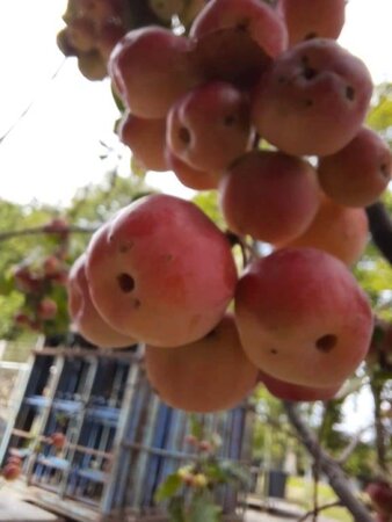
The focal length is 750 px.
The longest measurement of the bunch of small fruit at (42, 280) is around 0.140 m.
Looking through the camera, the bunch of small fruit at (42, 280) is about 0.915 m away.
